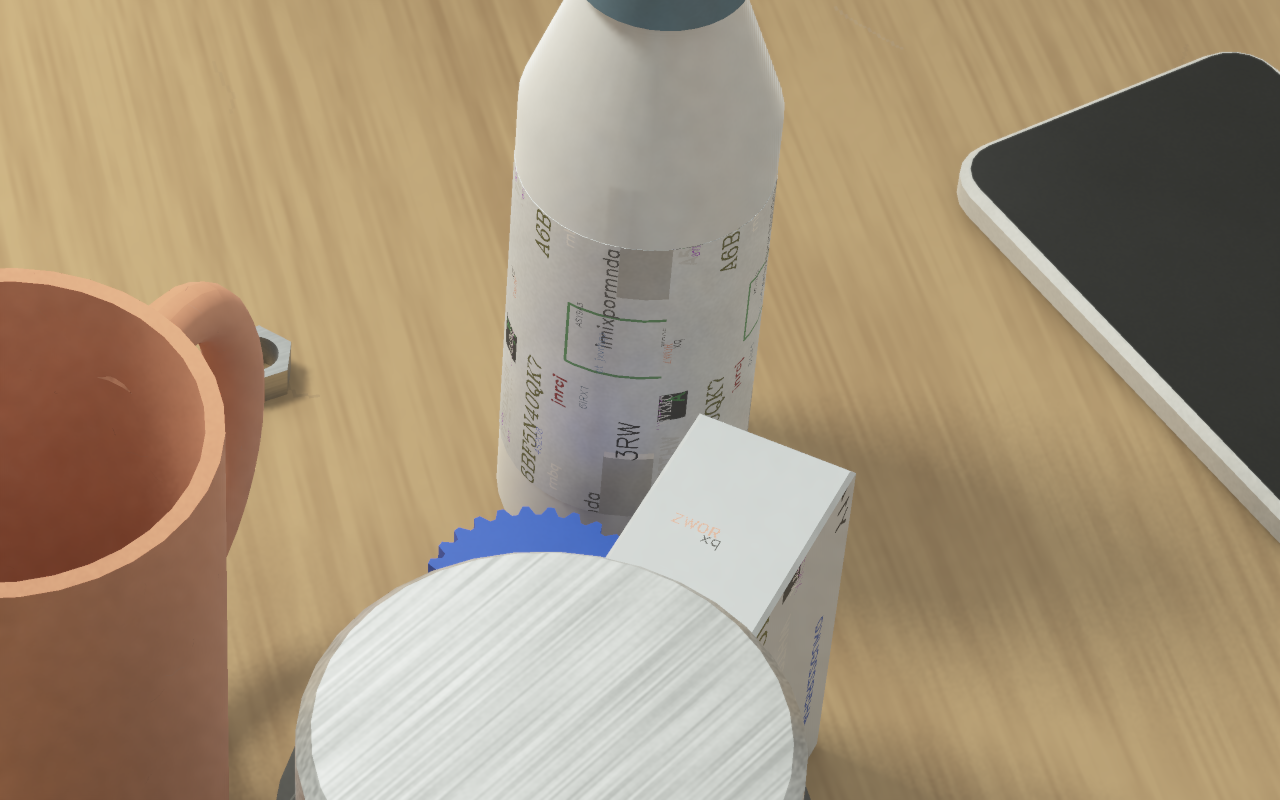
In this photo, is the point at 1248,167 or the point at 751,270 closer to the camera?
the point at 751,270

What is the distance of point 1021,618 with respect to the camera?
0.777 metres

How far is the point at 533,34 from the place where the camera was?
0.879m

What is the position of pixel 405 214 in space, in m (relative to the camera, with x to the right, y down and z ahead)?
(-0.046, -0.036, 0.840)

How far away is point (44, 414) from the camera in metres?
0.689

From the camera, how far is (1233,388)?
0.809 metres

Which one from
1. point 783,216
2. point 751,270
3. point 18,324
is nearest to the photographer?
point 18,324

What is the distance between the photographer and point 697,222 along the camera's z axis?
0.718 metres

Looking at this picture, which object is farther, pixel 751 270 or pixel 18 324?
pixel 751 270

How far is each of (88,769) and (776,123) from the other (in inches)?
6.38

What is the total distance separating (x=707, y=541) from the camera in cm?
68.9

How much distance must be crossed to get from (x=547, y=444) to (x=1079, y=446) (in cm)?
10.9

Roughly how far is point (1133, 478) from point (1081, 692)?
5.5 centimetres

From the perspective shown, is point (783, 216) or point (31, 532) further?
point (783, 216)

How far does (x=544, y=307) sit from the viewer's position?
2.427 ft

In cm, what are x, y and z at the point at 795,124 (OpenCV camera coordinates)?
(3.1, -5.6, 86.5)

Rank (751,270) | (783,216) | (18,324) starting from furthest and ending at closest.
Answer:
(783,216) > (751,270) > (18,324)

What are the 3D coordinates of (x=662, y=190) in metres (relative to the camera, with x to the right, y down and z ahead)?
(0.004, -0.035, 0.711)

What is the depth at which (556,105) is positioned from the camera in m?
0.712

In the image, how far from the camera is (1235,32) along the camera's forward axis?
0.893m

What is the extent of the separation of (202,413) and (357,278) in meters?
0.174

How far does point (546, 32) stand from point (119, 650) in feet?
0.463

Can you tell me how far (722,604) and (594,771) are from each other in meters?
0.132
